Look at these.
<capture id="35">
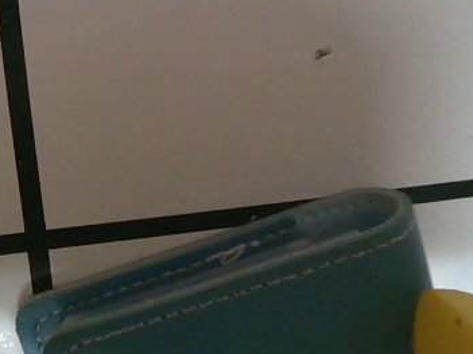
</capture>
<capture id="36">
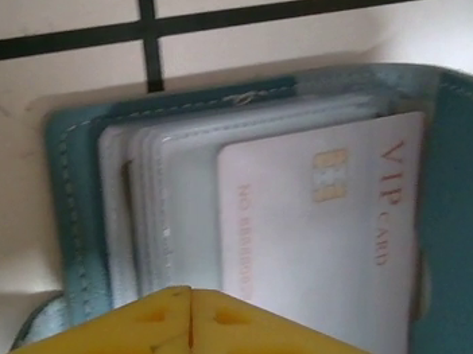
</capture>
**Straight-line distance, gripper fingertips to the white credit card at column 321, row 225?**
4.3 cm

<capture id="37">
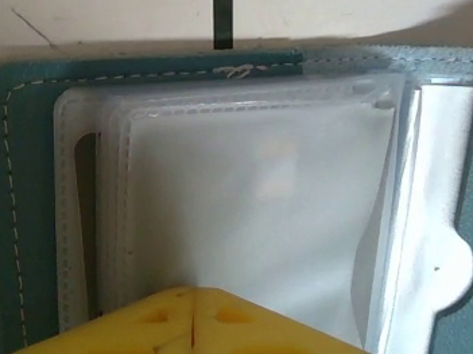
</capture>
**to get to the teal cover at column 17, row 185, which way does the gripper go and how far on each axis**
2.7 cm left, 2.6 cm up and 0.2 cm forward

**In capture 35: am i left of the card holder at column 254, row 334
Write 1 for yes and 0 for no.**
1

